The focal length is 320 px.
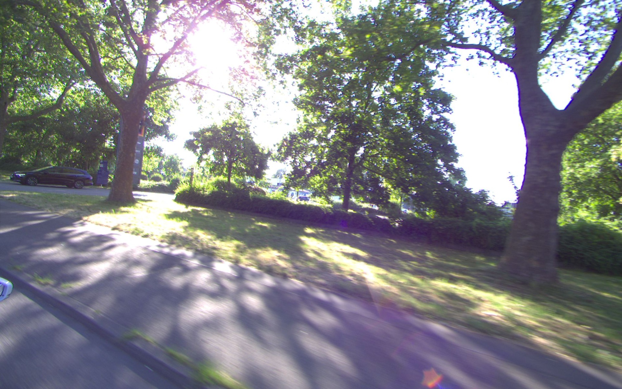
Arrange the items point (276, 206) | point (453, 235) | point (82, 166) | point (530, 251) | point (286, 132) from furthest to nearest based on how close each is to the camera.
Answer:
point (82, 166)
point (276, 206)
point (286, 132)
point (453, 235)
point (530, 251)

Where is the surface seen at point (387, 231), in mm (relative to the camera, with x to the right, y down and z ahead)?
(3595, 1317, 15339)

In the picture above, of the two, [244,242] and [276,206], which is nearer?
[244,242]

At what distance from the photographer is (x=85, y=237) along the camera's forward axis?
7624mm

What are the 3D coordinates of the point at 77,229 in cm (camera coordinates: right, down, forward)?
(-633, 67, 862)

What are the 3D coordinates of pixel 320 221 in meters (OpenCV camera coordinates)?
(0.42, 0.97, 17.32)

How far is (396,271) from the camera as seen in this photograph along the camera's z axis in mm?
7702

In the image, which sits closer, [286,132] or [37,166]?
[286,132]

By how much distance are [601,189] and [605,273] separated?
44.6 feet

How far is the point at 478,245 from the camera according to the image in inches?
516

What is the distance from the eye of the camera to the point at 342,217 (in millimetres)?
16599

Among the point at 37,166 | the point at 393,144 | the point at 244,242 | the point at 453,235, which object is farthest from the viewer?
the point at 37,166

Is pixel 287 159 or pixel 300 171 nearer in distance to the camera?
pixel 300 171

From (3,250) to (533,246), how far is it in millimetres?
10561

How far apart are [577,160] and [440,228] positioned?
13.2 m

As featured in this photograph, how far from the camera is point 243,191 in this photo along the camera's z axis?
21.9m

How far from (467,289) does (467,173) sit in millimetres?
10778

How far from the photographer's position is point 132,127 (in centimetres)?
1538

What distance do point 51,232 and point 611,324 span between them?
38.4 feet

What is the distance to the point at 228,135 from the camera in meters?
20.9

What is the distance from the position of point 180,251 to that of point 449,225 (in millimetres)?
11315

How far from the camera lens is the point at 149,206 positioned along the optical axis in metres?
17.5

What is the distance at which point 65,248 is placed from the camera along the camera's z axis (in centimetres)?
643
